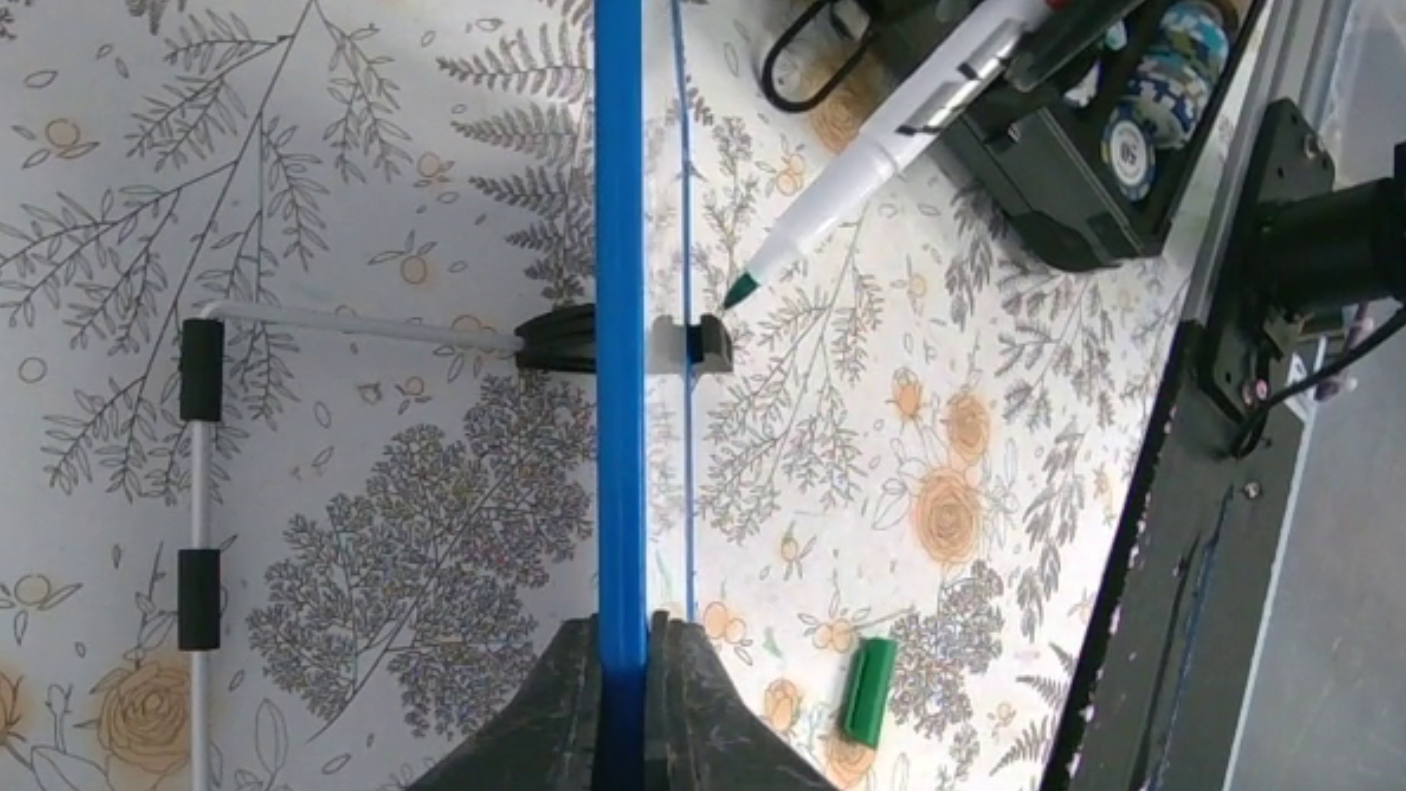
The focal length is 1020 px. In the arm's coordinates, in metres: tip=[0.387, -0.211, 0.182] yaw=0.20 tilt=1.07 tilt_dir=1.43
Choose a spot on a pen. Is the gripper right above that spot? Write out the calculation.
Pen: at (924, 105)
Going straight down, the gripper lands at: (336, 632)
Offset right in the picture ~ 0.041 m
Offset up in the picture ~ 0.086 m
Picture right, in the arm's axes = (cos(yaw), sin(yaw)) = (cos(0.20), sin(0.20)) = (0.980, 0.199)
Picture up, in the arm's axes = (-sin(yaw), cos(yaw)) = (-0.199, 0.980)
Move = offset right * picture right + offset up * picture up = 0.041 * (0.980, 0.199) + 0.086 * (-0.199, 0.980) = (0.023, 0.092) m
Target = tip + move = (0.387, -0.211) + (0.023, 0.092) = (0.410, -0.119) m
Length of the move = sqrt(0.023**2 + 0.092**2) = 0.095 m
Lined up (within 0.02 m)? 0.095 >= 0.02, so no
